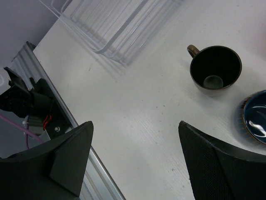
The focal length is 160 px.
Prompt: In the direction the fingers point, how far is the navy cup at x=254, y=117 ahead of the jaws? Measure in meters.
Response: roughly 0.069 meters

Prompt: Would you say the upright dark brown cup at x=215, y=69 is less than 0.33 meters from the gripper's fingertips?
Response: yes

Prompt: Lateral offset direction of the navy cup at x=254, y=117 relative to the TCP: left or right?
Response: right

